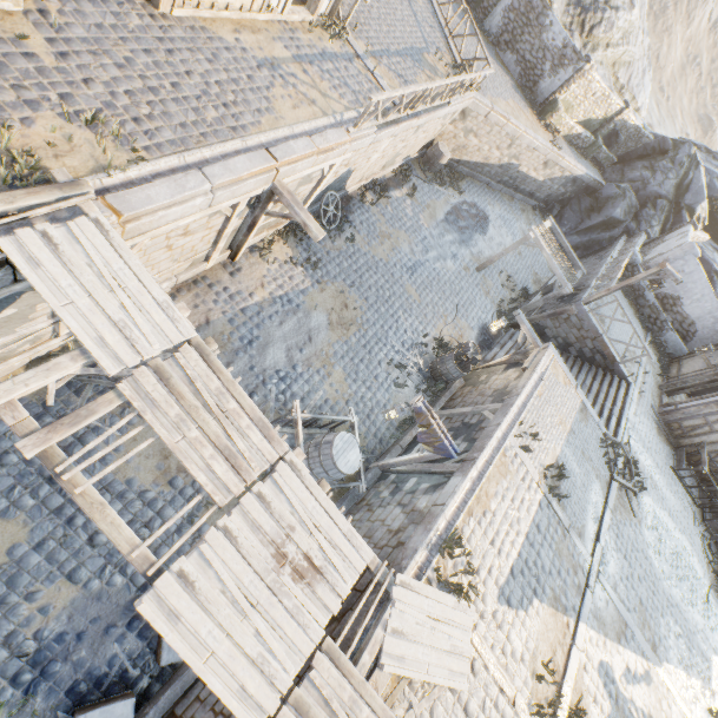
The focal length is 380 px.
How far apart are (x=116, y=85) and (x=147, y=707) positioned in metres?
10.2

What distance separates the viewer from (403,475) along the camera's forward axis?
376 inches

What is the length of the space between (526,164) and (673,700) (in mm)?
23454

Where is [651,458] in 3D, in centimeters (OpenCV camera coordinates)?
(1103, 374, 1406)

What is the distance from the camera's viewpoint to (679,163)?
976 inches

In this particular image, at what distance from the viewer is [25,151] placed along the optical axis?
5.09 metres

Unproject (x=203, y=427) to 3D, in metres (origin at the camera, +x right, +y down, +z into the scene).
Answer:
(-2.03, 0.89, 4.95)

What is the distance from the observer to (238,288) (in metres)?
10.1

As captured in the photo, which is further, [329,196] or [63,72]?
[329,196]

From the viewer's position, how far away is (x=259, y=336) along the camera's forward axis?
9.99 metres

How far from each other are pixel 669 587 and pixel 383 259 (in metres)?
13.9

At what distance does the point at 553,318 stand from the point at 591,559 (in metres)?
10.2

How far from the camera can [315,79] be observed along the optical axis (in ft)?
32.2

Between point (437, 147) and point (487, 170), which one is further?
point (487, 170)

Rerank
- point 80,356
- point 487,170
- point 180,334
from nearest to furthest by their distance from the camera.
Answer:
point 80,356
point 180,334
point 487,170

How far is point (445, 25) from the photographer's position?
701 inches

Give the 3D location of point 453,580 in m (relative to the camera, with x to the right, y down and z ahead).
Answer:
(1.70, 3.99, 6.75)

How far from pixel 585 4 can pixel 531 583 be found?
3391 centimetres

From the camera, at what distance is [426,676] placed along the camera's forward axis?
5.59 metres

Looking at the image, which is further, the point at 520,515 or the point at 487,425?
the point at 487,425

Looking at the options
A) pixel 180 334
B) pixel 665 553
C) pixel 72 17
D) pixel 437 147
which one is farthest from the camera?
pixel 437 147

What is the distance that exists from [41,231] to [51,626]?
601cm

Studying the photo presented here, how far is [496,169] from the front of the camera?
21.5m
